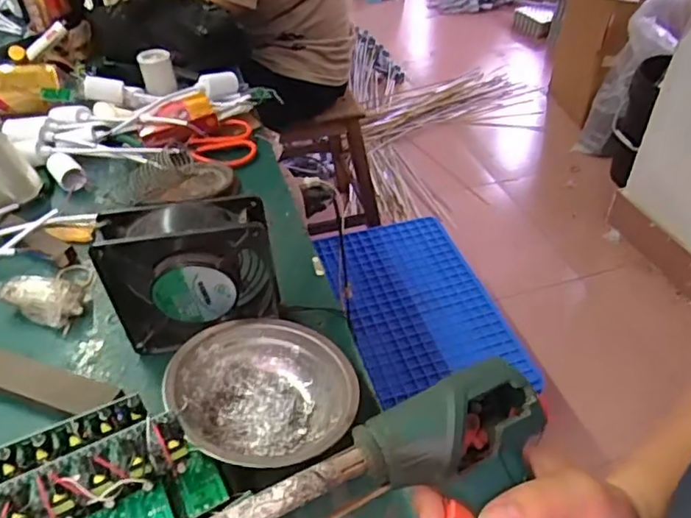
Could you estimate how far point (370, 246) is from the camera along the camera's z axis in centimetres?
128.8

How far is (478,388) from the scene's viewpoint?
27.7 centimetres

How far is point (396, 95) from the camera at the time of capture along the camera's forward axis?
238.3 centimetres

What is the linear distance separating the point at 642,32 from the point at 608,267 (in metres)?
0.800

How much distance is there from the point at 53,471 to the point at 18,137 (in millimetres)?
458

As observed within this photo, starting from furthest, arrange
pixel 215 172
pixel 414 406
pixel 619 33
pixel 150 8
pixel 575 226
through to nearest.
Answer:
pixel 619 33 → pixel 575 226 → pixel 150 8 → pixel 215 172 → pixel 414 406

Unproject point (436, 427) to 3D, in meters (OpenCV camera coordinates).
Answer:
(0.043, 0.079, 0.270)

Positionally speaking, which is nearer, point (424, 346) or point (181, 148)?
point (181, 148)

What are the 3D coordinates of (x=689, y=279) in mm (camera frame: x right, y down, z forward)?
(913, 56, 1484)

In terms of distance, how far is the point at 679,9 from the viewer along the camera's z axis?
5.824ft

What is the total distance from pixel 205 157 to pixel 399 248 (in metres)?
0.667

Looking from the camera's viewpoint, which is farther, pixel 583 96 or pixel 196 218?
pixel 583 96

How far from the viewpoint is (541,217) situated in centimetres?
183.0

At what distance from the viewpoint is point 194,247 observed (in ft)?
1.449

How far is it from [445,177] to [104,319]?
161.6 centimetres

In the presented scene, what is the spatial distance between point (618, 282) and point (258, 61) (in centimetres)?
111.9

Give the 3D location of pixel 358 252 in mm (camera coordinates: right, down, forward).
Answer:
(30, -15, 1279)

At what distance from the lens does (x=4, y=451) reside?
0.383m

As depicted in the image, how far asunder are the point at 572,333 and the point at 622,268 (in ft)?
0.883

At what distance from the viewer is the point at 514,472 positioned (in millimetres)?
278

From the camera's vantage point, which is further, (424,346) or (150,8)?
(424,346)

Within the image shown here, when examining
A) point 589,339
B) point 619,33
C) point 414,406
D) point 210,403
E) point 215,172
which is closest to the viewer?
point 414,406

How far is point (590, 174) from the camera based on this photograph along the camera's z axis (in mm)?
1960
